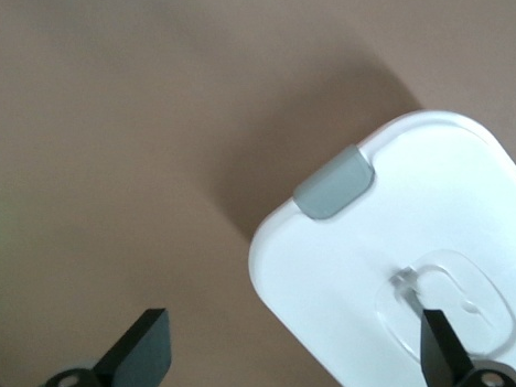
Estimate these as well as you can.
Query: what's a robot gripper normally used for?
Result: It's used to grasp, hold and move objects.
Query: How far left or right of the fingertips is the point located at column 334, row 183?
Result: 1.9 cm right.
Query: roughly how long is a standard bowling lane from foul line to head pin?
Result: It's about 18.3 metres, or 60 feet.
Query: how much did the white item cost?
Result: Can't tell from the photo.
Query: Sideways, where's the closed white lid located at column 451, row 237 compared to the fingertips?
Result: 11.6 cm right.
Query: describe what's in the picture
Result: A white, rounded-corner plastic item with a grey piece on its edge sits on a plain brown surface, with two dark gripper fingers at the bottom of the view.
